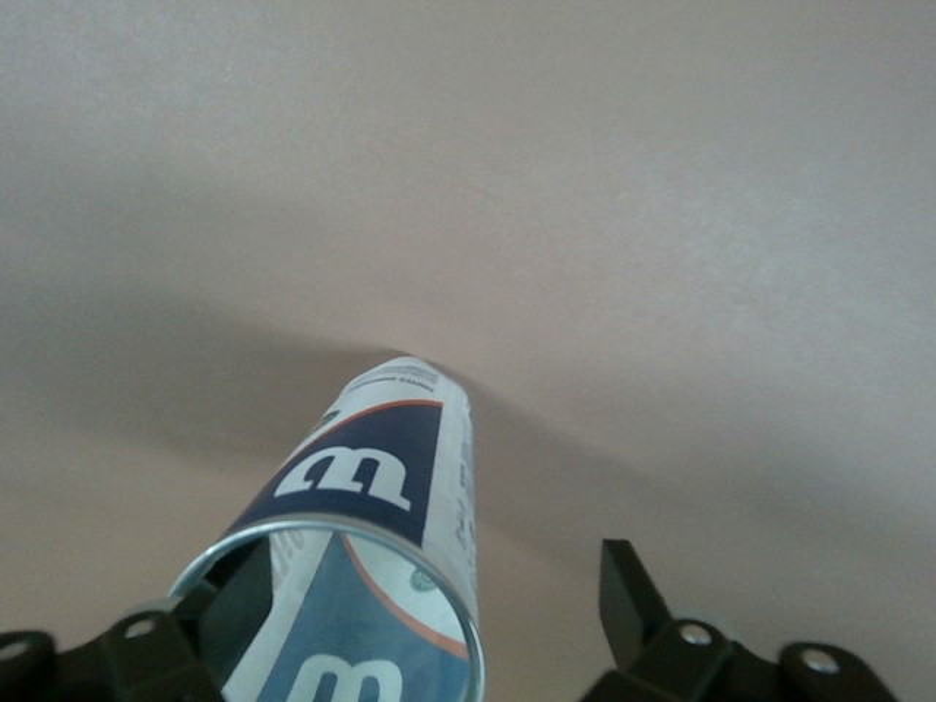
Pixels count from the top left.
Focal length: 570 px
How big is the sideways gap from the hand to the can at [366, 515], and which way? left by 0.6 inches
